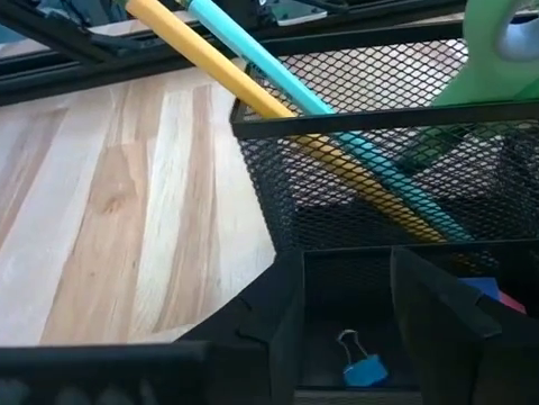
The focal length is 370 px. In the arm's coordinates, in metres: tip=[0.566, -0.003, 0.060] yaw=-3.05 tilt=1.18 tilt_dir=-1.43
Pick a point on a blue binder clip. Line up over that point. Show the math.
Blue binder clip: at (363, 369)
Spot straight below the gripper: (362, 349)
Offset right in the image: about -0.001 m
Offset up in the image: about -0.010 m
Image right, in the arm's axes = (cos(yaw), sin(yaw)) = (cos(-3.05), sin(-3.05)) = (-0.996, -0.091)
Image up, in the arm's axes = (-sin(yaw), cos(yaw)) = (0.091, -0.996)
Move = offset right * image right + offset up * image up = -0.001 * (-0.996, -0.091) + (-0.010) * (0.091, -0.996) = (0.000, 0.010) m
Target = tip + move = (0.566, -0.003) + (0.000, 0.010) = (0.566, 0.007) m
Length of the move = sqrt(0.000^2 + 0.010^2) = 0.010 m
Lined up before the move (within 0.02 m)? 0.010 < 0.02, so yes
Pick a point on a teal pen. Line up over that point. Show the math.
Teal pen: at (283, 83)
Spot straight below the gripper: (362, 349)
Offset right in the image: about -0.018 m
Offset up in the image: about 0.041 m
Image right, in the arm's axes = (cos(yaw), sin(yaw)) = (cos(-3.05), sin(-3.05)) = (-0.996, -0.091)
Image up, in the arm's axes = (-sin(yaw), cos(yaw)) = (0.091, -0.996)
Move = offset right * image right + offset up * image up = -0.018 * (-0.996, -0.091) + 0.041 * (0.091, -0.996) = (0.022, -0.039) m
Target = tip + move = (0.566, -0.003) + (0.022, -0.039) = (0.588, -0.042) m
Length of the move = sqrt(0.022^2 + (-0.039)^2) = 0.045 m
Lined up before the move (within 0.02 m)? 0.045 >= 0.02, so no
